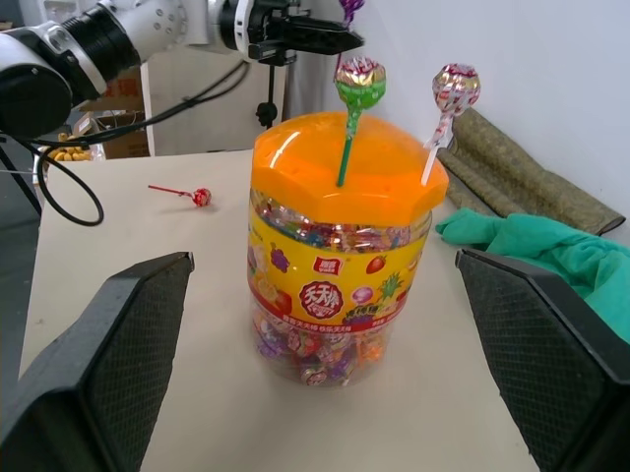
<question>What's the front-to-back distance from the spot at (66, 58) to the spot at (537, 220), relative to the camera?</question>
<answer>135 millimetres</answer>
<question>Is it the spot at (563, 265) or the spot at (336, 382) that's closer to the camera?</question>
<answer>The spot at (336, 382)</answer>
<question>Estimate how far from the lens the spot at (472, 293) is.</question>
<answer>96 millimetres</answer>
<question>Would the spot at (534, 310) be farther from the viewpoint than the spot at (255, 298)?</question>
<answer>No</answer>
